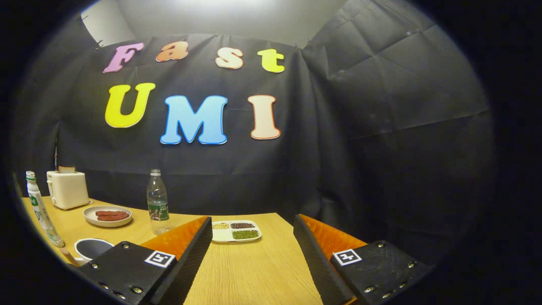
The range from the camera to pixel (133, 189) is 58.2 cm.
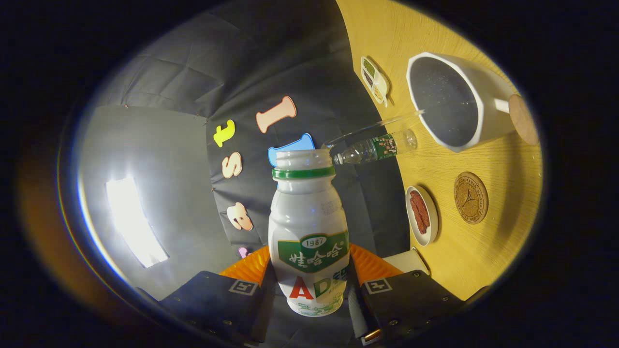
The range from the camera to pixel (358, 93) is 67.0 cm.
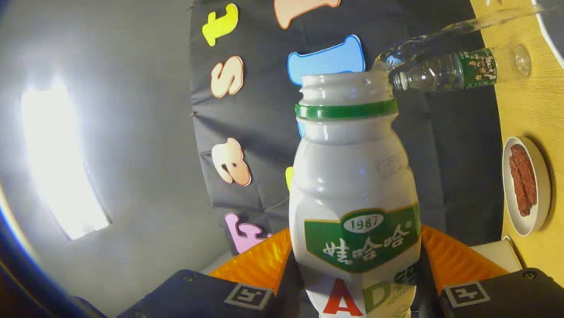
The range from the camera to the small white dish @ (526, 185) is 24.3 cm.
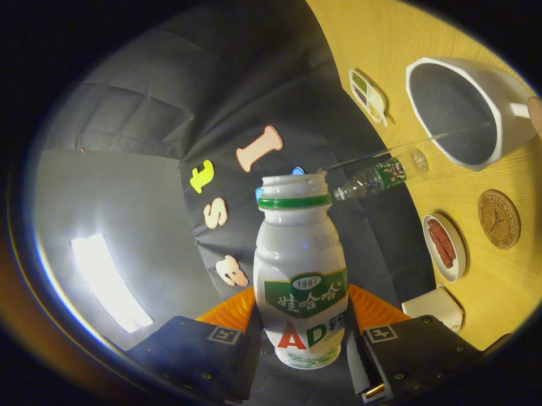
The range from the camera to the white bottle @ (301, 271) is 8.0 cm.
